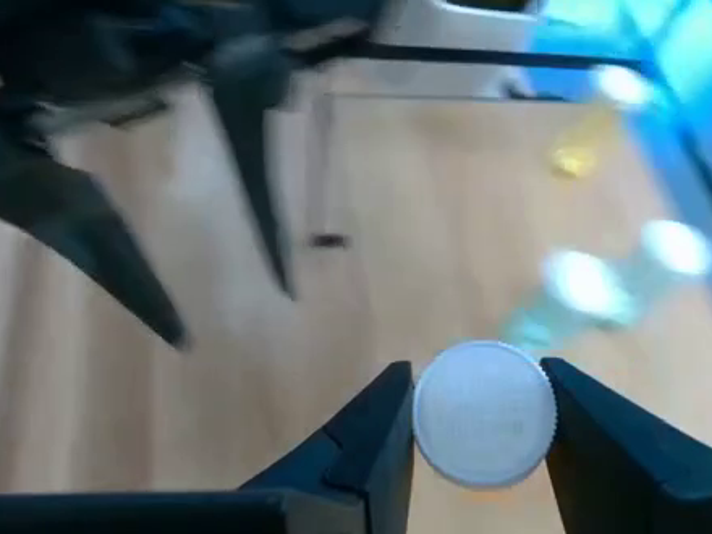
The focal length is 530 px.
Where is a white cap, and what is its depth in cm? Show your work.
Pixel: (483, 395)
Endpoints: (484, 342), (484, 487)
Size in the image = 487 - 342 = 145 px
Real size ≈ 2.5 cm
Distance from the camera = focal length × real size / size in the image = 530 × 2.5 / 145 = 9.1 cm
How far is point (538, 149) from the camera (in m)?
0.315
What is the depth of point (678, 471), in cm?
6.2
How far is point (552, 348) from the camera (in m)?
0.254
